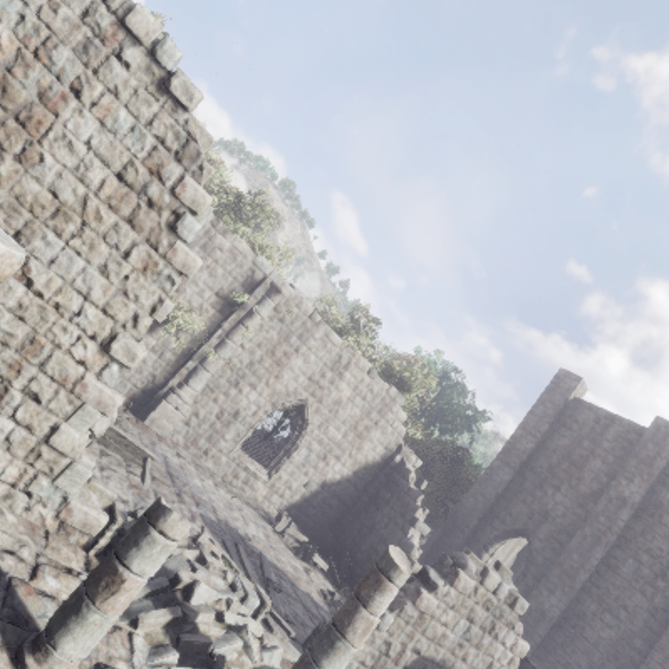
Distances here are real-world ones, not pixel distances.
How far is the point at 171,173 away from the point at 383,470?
701 inches

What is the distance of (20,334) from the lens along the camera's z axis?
304 inches

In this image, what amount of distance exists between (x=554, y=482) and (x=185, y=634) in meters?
22.6

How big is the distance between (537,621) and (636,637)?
11.8 feet

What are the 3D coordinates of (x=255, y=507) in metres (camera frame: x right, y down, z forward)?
(-2.99, 6.35, 20.38)

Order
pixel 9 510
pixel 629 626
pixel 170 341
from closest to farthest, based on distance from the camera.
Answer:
1. pixel 9 510
2. pixel 170 341
3. pixel 629 626

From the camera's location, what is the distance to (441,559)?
1318 cm

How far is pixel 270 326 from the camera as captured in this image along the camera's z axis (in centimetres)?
1979

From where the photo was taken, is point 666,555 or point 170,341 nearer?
point 170,341

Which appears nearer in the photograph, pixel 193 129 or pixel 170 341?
pixel 193 129

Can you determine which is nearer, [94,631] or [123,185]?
[94,631]

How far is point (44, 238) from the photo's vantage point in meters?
7.55

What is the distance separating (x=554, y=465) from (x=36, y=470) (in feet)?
81.4

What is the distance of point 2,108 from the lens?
7015 millimetres

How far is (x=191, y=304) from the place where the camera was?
18318 millimetres

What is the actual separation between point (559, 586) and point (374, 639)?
15551mm

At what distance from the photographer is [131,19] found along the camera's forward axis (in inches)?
290

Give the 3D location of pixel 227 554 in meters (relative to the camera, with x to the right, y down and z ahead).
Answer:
(-2.62, 5.22, 13.19)

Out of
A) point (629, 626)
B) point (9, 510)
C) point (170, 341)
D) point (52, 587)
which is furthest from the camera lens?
point (629, 626)

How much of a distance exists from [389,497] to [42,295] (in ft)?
57.7

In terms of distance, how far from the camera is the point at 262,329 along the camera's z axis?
759 inches

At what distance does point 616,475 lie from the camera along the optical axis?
25747 millimetres

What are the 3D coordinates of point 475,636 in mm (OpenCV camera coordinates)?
(3287, 7082, 13451)
